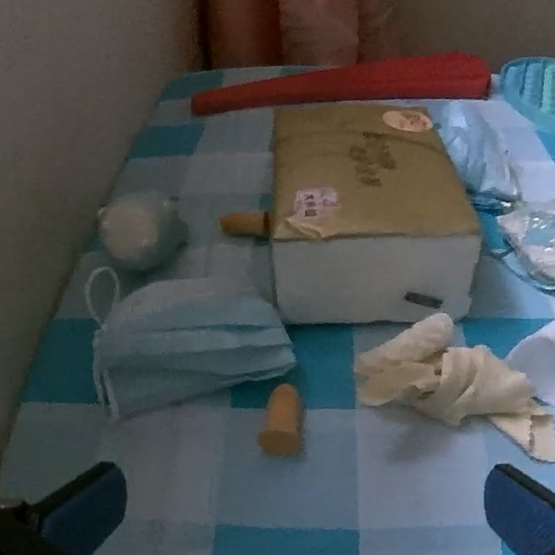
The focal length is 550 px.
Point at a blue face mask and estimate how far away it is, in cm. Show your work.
Location: (179, 340)
Opposite edges: (93, 348), (266, 301)
Size in pixels = √((266 − 93)² + (348 − 301)²) = 179 px
Actual size ≈ 7.9 cm
Depth = focal length × actual size ÷ size in pixels = 550 × 7.9 ÷ 179 = 24.3 cm
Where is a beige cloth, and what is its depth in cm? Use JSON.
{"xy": [416, 370], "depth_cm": 21.3}
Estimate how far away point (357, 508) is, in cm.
20.6
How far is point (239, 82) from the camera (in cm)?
47.7
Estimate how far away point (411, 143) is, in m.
0.275
